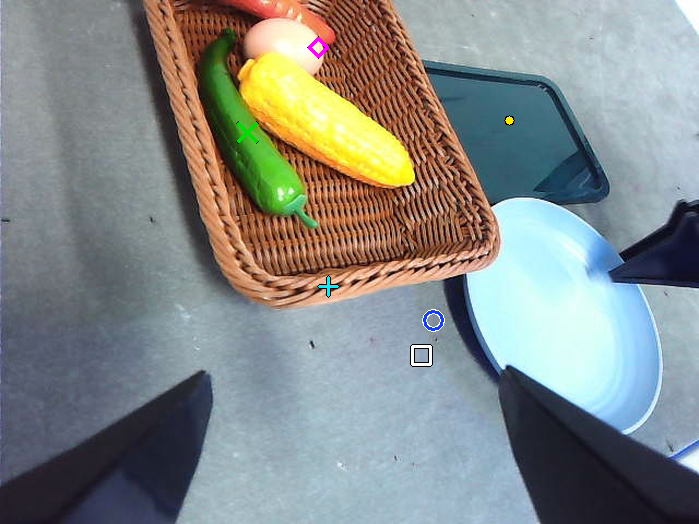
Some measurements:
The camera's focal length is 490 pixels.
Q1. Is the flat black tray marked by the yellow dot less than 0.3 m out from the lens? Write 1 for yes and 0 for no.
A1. 0

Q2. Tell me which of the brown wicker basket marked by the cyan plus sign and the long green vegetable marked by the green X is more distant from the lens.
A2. The long green vegetable

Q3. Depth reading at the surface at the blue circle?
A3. 0.363 m

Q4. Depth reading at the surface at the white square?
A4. 0.345 m

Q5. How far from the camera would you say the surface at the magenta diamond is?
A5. 0.365 m

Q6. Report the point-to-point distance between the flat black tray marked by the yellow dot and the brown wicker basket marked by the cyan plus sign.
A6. 0.345 m

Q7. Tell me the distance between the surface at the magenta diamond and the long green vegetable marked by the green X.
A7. 0.103 m

